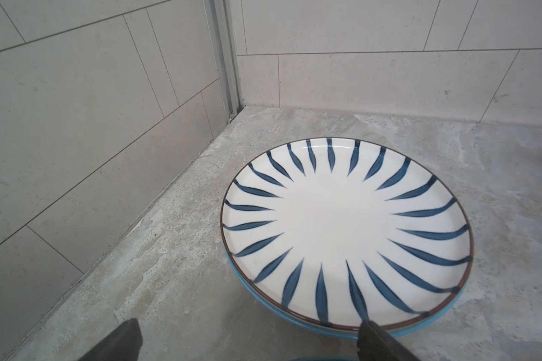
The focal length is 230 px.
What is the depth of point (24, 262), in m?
0.233
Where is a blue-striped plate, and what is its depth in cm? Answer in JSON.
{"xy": [346, 230], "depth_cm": 20.1}
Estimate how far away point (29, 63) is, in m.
0.209
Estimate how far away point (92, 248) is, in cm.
29.2
